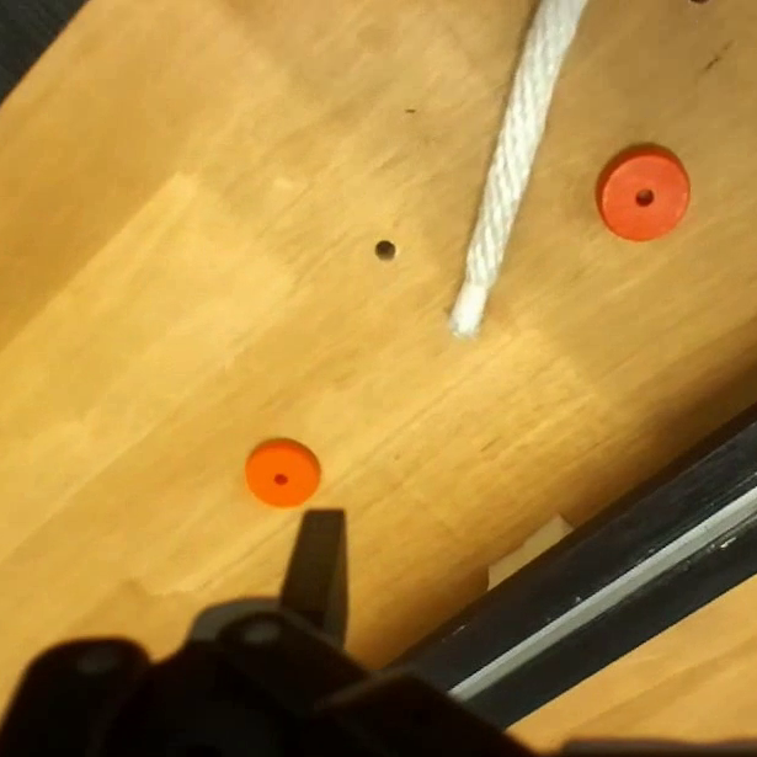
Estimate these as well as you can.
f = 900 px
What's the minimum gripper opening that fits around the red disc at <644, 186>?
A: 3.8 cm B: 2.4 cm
A
